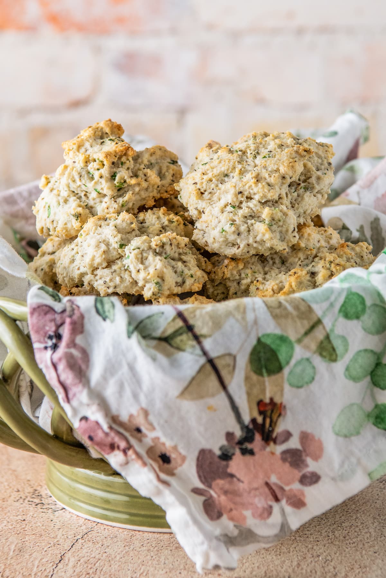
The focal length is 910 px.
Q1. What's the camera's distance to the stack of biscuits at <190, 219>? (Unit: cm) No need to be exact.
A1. Roughly 39 centimetres from the viewpoint.

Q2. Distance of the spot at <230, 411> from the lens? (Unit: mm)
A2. Its depth is about 309 millimetres.

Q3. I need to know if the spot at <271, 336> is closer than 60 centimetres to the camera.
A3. Yes

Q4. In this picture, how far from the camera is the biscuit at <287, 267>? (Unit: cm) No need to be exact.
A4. It's 36 centimetres away.

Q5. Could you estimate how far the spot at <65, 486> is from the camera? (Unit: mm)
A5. It's roughly 372 millimetres from the lens.

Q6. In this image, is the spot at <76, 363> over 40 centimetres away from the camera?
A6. No

